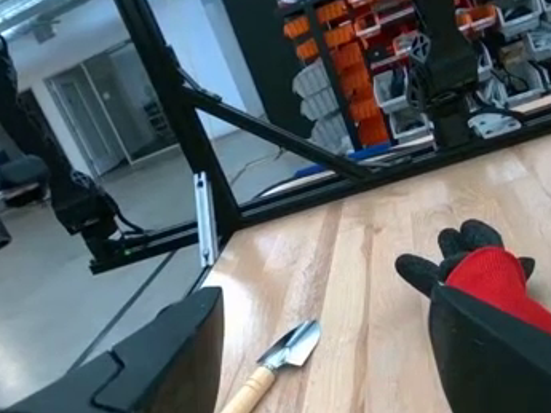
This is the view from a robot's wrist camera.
If we cropped this photo down to only its right half, would the gloves located at [483, 275] still be in it? yes
If the trowel located at [264, 367] were moved slightly rightward in the frame, would it get farther from the gloves located at [483, 275] in the image? no
Ranking the objects by how close they appear to the image's bottom edge, closest first, does the gloves located at [483, 275] rank above the trowel located at [264, 367]? no
